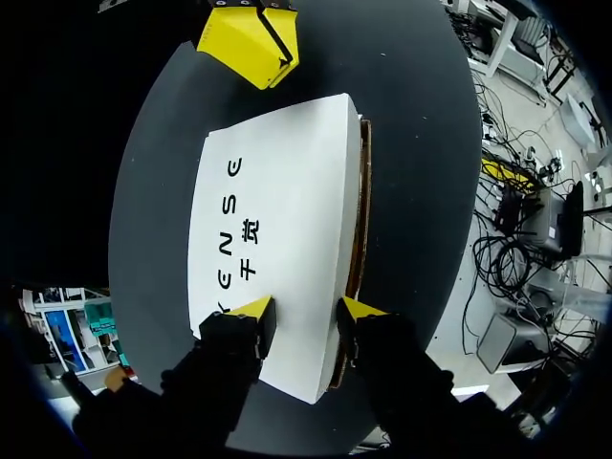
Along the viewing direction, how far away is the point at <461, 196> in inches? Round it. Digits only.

5

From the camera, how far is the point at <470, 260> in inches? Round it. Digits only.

25

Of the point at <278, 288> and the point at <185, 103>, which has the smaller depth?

point at <278, 288>

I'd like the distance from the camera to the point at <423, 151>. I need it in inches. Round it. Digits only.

5

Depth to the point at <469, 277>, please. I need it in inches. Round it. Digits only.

25

